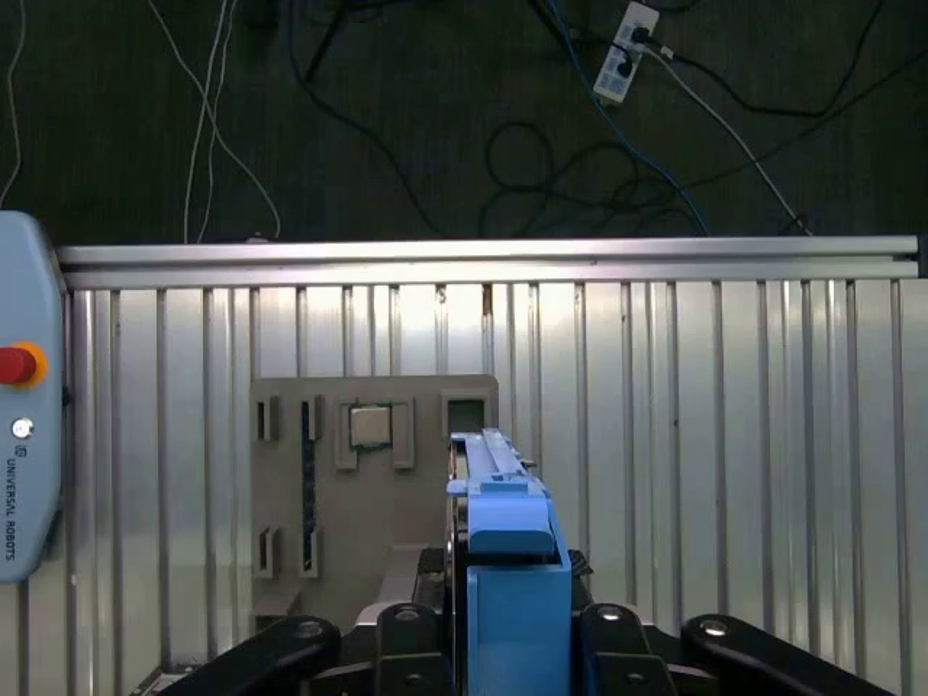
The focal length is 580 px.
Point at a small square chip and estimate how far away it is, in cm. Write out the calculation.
Location: (370, 425)
Edges: (370, 406), (370, 448)
Apparent size = 448 - 406 = 42 px
Real size ~ 3.5 cm
Distance from the camera = focal length * real size / apparent size = 580 * 3.5 / 42 = 48.3 cm
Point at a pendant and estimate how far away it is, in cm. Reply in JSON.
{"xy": [22, 422], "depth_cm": 45.2}
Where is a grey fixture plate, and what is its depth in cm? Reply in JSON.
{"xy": [292, 495], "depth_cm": 48.1}
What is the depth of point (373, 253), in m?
0.493
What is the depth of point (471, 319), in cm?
49.6
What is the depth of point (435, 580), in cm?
13.4
